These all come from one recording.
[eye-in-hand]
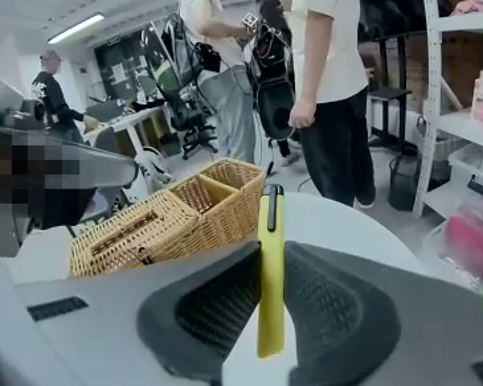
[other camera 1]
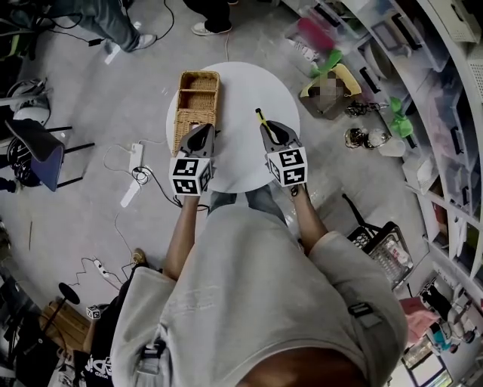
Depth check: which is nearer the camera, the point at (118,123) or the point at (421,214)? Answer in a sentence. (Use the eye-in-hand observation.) I'd say the point at (421,214).
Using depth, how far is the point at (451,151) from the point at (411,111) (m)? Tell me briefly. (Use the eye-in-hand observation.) Best guess: 0.77 m.
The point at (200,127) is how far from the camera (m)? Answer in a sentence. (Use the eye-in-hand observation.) The point at (200,127) sits about 2.85 m away.
